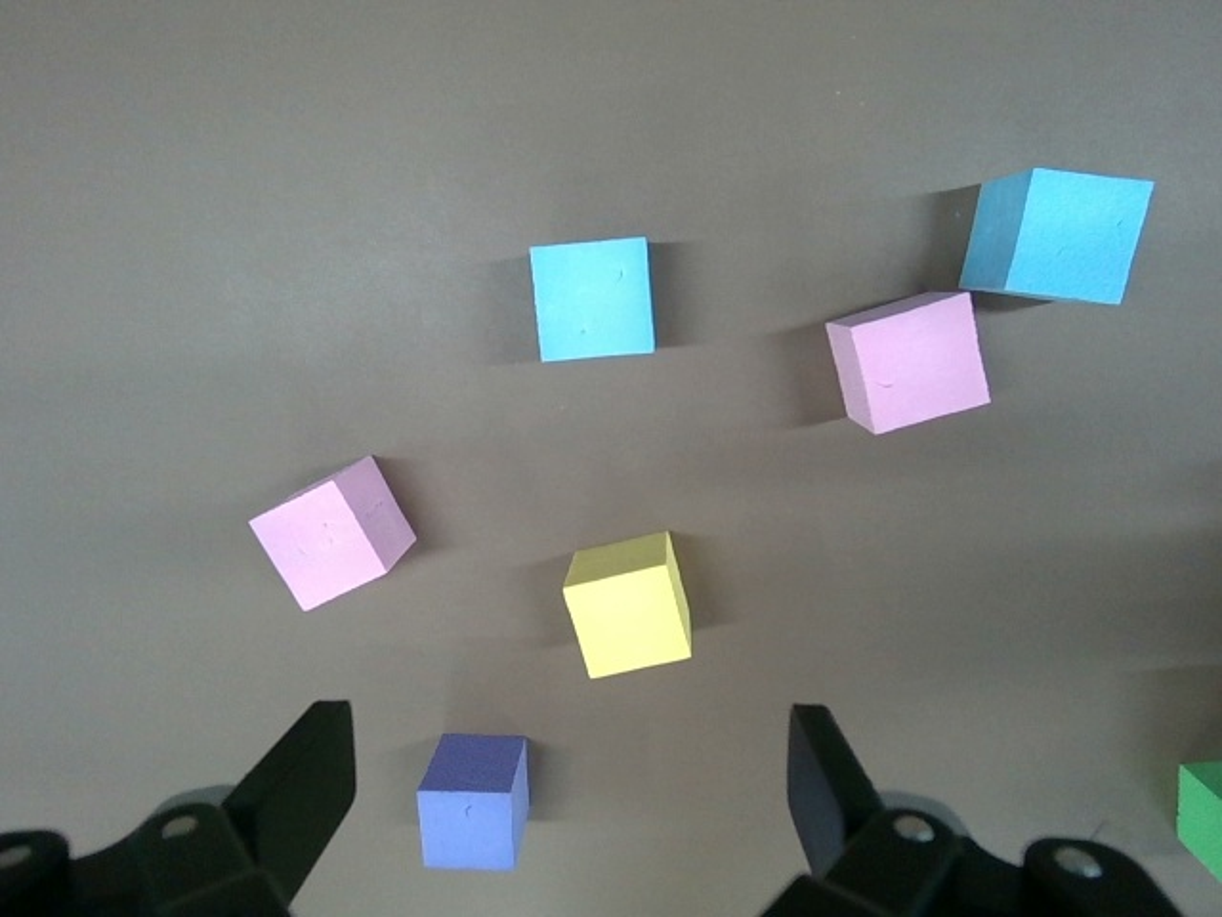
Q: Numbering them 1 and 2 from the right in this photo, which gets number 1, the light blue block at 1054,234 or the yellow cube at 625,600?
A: the light blue block
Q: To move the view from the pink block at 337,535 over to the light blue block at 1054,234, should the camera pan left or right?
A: right
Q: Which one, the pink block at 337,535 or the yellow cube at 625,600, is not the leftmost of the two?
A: the yellow cube
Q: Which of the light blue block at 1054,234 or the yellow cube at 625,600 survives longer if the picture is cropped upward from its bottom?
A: the light blue block
